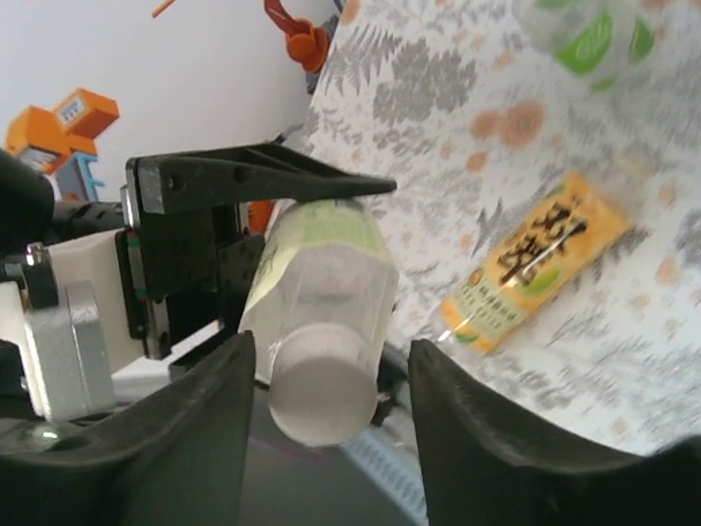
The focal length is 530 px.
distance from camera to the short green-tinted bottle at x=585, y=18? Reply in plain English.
Approximately 366 millimetres.
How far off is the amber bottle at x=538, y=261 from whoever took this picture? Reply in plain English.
406 millimetres from the camera.
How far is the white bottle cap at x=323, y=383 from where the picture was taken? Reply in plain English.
145 millimetres or so.
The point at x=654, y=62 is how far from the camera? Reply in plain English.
Approximately 428 millimetres.
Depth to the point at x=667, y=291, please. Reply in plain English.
It's about 389 millimetres away.
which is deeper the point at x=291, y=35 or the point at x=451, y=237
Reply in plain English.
The point at x=291, y=35 lies farther out.
